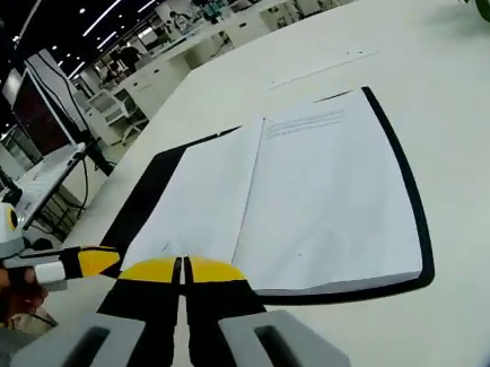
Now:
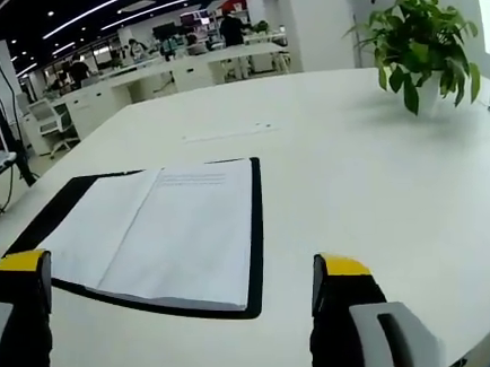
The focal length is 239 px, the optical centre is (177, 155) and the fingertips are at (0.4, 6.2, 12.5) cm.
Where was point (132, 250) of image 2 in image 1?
[261, 225]
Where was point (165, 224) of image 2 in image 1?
[295, 182]
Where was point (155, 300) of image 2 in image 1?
[313, 289]
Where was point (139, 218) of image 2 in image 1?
[257, 182]
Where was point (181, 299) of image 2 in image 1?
[349, 282]
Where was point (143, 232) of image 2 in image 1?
[270, 197]
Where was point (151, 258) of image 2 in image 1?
[291, 231]
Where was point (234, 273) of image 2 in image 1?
[402, 230]
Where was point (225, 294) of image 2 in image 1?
[400, 263]
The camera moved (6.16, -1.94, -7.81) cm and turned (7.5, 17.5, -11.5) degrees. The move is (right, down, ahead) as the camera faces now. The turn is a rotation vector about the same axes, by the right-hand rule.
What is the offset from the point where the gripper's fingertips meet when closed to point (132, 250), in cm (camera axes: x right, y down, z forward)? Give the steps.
In image 1: (261, 225)
Lens distortion: too large to triangulate
Depth by eye: about 31.5 cm
Right of the camera: about -6.3 cm
Down from the camera: about 13.4 cm
From the fingertips = (right, down, depth) - fingertips = (-6.3, 13.4, 31.5) - (0.4, 6.2, 12.5) = (-6.7, 7.2, 19.0) cm
Between the fingers? no
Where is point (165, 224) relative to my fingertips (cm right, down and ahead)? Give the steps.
In image 1: (295, 182)
Lens distortion: too large to triangulate
Depth by eye: about 34.8 cm
Right of the camera: about -1.8 cm
Down from the camera: about 10.3 cm
From the fingertips = (right, down, depth) - fingertips = (-1.8, 10.3, 34.8) - (0.4, 6.2, 12.5) = (-2.2, 4.1, 22.3) cm
Between the fingers? no
